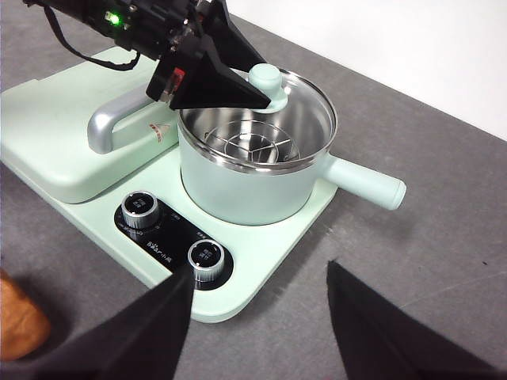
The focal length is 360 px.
gripper move toward the lid near (304,100) - 5 centimeters right, then 2 centimeters up, then 28 centimeters forward
